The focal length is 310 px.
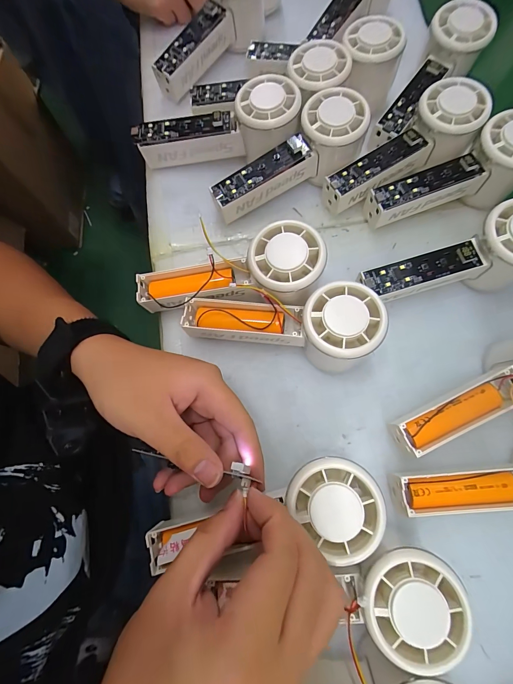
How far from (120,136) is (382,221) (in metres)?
0.575

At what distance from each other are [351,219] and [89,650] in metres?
0.372

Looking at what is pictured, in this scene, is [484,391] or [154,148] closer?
[484,391]

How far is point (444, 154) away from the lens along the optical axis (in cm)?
28.7

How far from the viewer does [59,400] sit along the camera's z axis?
0.224m

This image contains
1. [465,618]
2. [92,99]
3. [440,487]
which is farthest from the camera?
[92,99]

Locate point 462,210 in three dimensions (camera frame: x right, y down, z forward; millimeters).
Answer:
(204, -130, 308)

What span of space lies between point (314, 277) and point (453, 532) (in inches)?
8.55

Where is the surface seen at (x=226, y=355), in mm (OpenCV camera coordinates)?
(-26, 12, 273)

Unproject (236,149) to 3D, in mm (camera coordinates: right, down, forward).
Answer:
(-19, -187, 303)

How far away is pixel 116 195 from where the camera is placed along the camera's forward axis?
106.7cm

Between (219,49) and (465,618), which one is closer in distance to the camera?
(465,618)

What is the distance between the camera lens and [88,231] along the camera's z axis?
1145mm

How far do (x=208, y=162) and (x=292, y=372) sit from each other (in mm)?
228

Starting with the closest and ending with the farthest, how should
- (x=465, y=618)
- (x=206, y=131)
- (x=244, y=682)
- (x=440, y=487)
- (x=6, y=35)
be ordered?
(x=244, y=682), (x=465, y=618), (x=440, y=487), (x=206, y=131), (x=6, y=35)

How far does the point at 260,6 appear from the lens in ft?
1.096

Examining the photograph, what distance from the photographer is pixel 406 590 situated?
6.80 inches

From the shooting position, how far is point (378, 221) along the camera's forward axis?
0.941 feet

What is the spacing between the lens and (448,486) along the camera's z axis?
0.217m

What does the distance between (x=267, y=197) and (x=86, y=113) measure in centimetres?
49.3

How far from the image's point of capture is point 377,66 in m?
0.299

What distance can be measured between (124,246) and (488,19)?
1.103m

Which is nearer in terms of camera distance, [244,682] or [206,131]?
[244,682]
